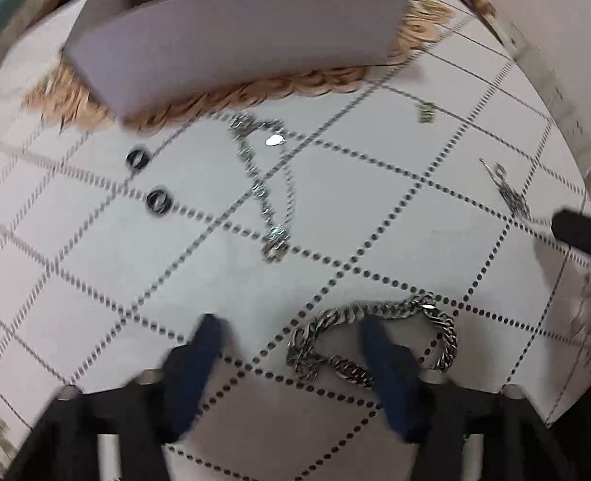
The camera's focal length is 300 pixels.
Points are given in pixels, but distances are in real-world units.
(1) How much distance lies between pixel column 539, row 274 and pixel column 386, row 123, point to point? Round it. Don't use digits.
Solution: five inches
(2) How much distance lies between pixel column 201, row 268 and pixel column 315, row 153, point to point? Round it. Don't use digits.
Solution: three inches
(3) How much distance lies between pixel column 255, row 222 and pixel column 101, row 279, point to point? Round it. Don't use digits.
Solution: three inches
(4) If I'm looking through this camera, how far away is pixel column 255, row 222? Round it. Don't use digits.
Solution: five inches
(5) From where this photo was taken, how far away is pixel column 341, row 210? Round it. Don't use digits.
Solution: five inches
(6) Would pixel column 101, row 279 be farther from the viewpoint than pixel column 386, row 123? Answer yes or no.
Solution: no
